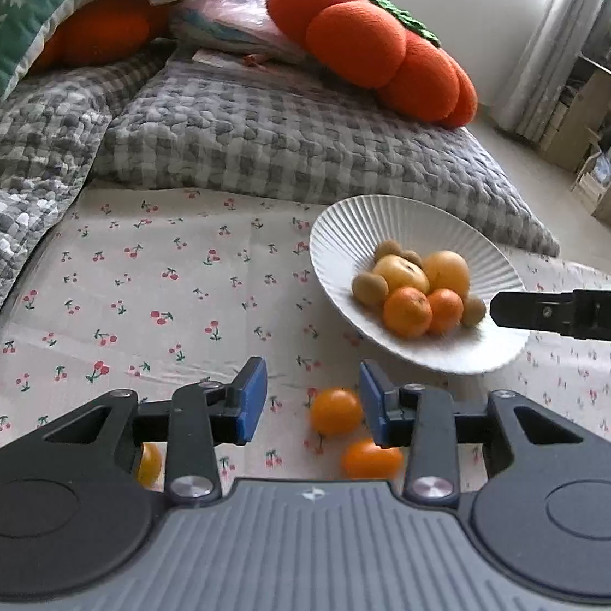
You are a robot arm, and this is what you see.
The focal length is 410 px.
Query: How wide does the small round brown fruit @ (x=368, y=286) measure? A rough figure will do.
Result: Roughly 3 centimeters.
Query: Need the closer of the orange tomato @ (x=335, y=410) and the white fluted paper plate to the camera.
Result: The orange tomato.
